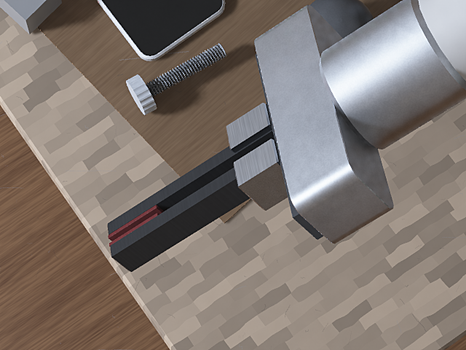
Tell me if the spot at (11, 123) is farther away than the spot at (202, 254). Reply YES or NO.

YES

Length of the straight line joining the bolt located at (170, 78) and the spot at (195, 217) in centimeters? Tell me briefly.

~35 centimeters

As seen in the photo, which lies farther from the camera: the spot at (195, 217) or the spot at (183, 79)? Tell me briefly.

The spot at (183, 79).

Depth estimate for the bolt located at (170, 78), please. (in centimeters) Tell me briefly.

It's about 136 centimeters away.

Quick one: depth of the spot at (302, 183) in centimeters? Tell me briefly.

It's 95 centimeters away.

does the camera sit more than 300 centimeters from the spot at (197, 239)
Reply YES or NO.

NO

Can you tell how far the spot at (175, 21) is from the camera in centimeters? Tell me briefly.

Depth: 138 centimeters.

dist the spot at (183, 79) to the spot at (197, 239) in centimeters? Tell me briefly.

roughly 12 centimeters

